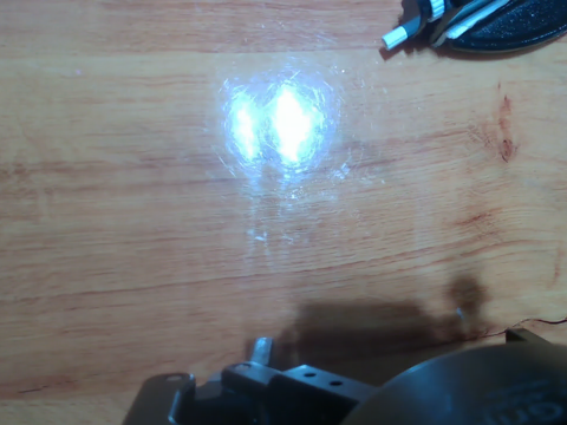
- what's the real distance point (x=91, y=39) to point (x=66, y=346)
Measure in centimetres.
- Approximately 24.5 centimeters.
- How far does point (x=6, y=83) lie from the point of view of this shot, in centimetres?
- 43.1 centimeters.
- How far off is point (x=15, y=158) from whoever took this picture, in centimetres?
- About 43.2 centimeters.
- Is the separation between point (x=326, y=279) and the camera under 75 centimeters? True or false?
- true
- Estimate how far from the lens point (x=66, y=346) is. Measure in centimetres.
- Roughly 43.3 centimeters.
